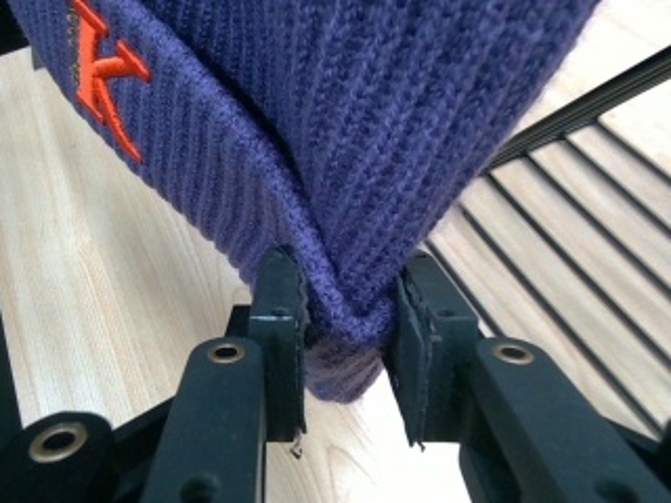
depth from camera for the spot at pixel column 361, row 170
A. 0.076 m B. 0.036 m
A
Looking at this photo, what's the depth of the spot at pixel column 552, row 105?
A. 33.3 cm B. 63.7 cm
A
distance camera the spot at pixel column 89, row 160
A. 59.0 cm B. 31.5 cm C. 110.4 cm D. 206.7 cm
B
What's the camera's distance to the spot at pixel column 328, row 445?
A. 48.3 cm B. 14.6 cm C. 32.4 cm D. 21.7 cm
D
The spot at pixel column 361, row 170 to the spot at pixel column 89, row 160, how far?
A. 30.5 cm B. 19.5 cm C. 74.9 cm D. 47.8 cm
A
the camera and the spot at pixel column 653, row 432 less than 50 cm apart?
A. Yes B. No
A
